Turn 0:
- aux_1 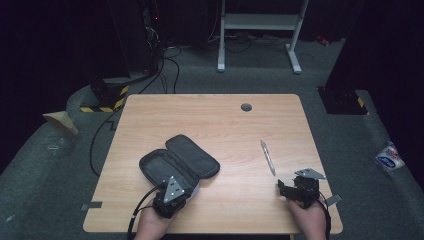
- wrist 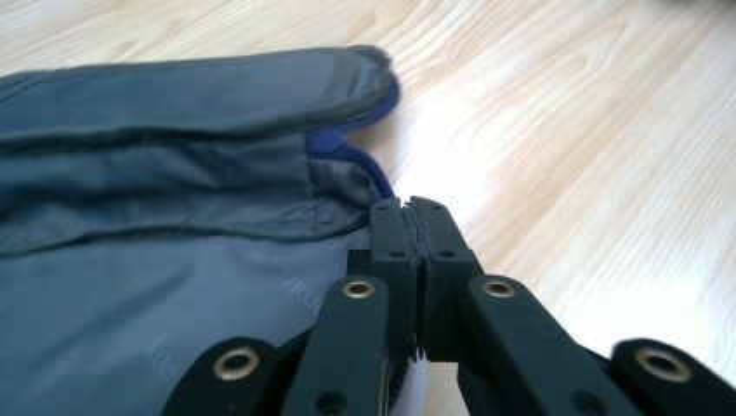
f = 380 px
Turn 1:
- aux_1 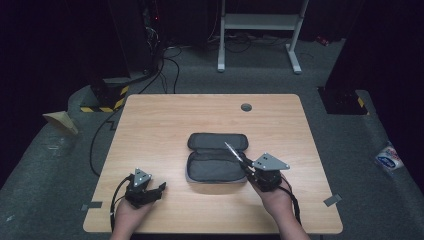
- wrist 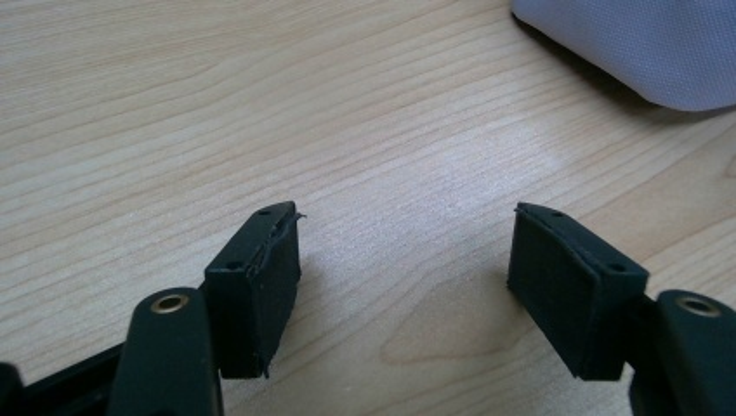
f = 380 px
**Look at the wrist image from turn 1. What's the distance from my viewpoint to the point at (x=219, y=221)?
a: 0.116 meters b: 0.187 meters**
a

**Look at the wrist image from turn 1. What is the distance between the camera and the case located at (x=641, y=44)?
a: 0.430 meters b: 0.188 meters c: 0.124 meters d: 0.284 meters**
c

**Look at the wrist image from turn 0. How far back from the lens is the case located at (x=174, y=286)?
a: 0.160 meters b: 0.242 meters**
a

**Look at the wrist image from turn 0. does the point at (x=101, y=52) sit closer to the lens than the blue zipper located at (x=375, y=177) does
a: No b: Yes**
a

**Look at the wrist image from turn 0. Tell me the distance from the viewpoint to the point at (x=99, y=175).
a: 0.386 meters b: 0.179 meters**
b

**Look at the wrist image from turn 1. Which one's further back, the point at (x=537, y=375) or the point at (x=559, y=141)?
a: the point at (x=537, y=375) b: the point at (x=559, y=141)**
b

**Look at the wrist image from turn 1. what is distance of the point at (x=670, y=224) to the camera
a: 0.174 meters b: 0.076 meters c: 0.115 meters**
c

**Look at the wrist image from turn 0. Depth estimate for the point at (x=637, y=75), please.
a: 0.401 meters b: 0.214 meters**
b

